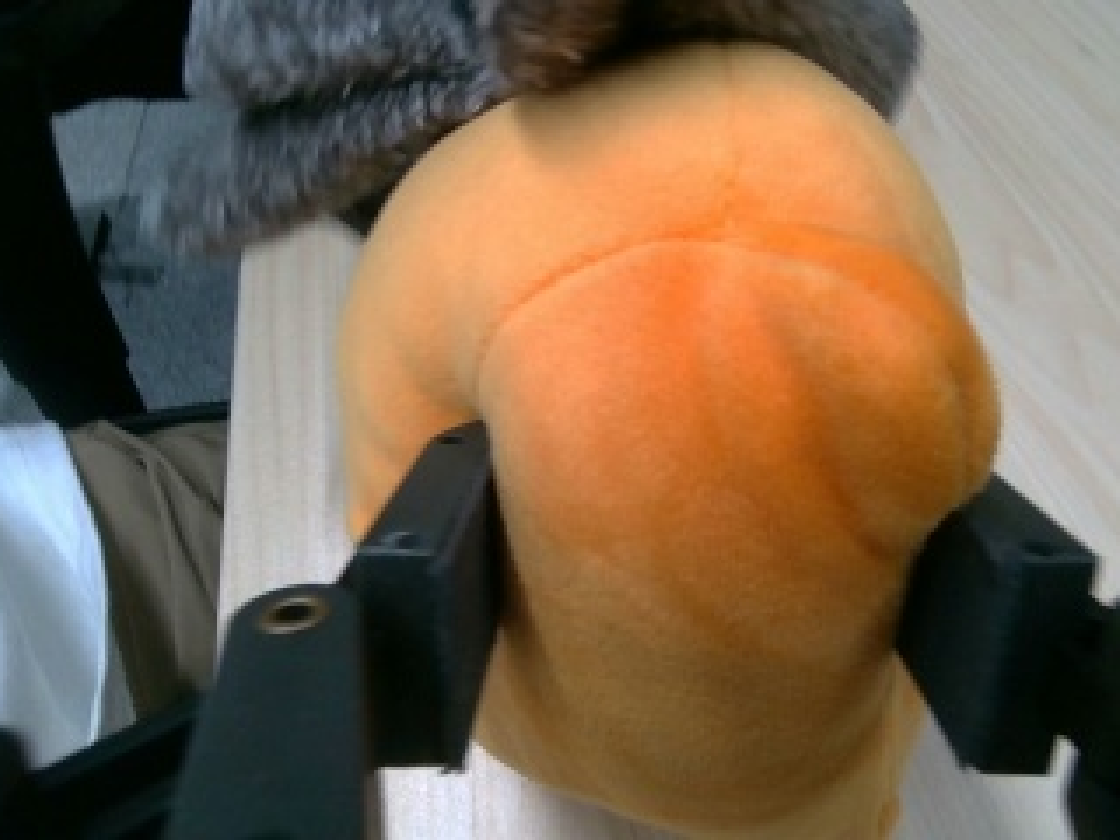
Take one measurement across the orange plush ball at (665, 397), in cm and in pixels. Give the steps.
Real size: about 9.1 cm
Edge pixels: (559, 790), (760, 47)
Size in the image = sqrt((760 - 559)^2 + (790 - 47)^2) = 770 px
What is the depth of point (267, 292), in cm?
24.6
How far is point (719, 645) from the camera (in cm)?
7.6
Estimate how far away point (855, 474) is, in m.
0.071
